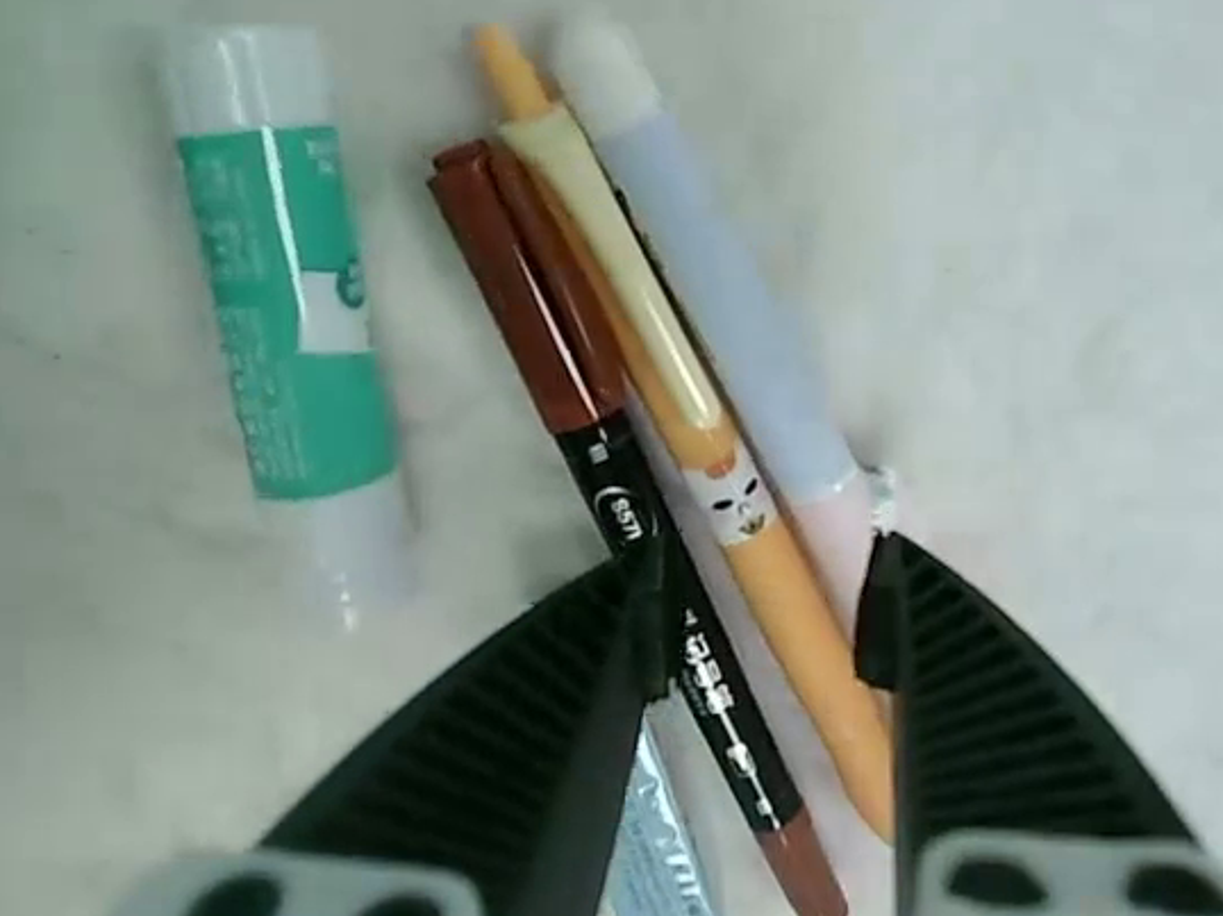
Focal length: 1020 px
| distance from camera to the pale pen at pixel column 717, row 321 (inches) | 6.1 |
| length (the green glue stick) (inches) | 3.3 |
| 3D dist the green glue stick at pixel column 283, row 312 to the pale pen at pixel column 717, row 321 (inches) | 2.4 |
